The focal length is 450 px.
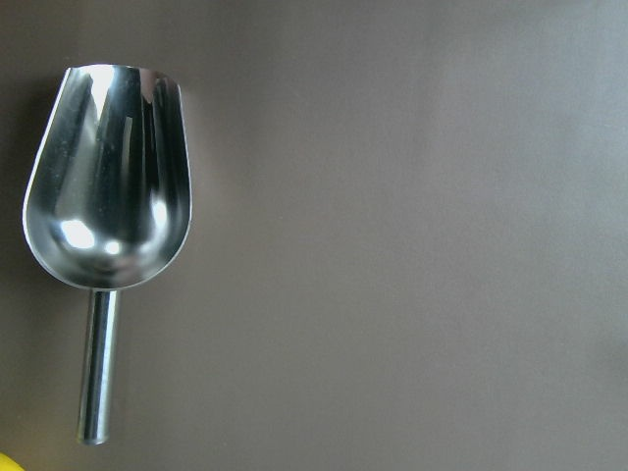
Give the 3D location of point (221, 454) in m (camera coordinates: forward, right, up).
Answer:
(0.347, -0.072, -0.169)

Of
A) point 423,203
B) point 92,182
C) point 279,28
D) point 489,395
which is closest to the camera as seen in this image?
point 92,182

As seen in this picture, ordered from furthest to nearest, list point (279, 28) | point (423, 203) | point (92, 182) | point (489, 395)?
1. point (489, 395)
2. point (423, 203)
3. point (279, 28)
4. point (92, 182)

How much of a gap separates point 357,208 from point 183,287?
14.0cm

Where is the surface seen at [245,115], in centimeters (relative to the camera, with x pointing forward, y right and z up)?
(32.1, -4.9, 8.4)

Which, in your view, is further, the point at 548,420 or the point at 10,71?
the point at 548,420

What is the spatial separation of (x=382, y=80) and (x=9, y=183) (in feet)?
0.878

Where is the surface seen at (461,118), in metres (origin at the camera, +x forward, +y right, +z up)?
(0.344, 0.111, 0.088)

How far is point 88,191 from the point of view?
29.2cm

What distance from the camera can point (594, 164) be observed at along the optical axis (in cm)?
36.4

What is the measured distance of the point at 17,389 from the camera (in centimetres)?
32.0

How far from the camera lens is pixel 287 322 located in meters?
0.343

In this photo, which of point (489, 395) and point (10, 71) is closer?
point (10, 71)

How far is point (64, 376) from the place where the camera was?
324mm

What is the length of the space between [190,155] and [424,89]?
0.582 feet

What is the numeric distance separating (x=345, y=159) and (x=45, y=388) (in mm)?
272

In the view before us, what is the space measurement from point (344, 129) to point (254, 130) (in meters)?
0.066

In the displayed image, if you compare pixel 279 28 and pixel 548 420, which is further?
pixel 548 420

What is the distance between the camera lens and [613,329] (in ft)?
1.262

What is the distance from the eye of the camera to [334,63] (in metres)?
0.326

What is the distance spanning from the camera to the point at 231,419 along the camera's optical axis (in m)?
0.345

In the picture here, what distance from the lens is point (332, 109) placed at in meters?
0.329

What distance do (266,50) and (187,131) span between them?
3.12 inches
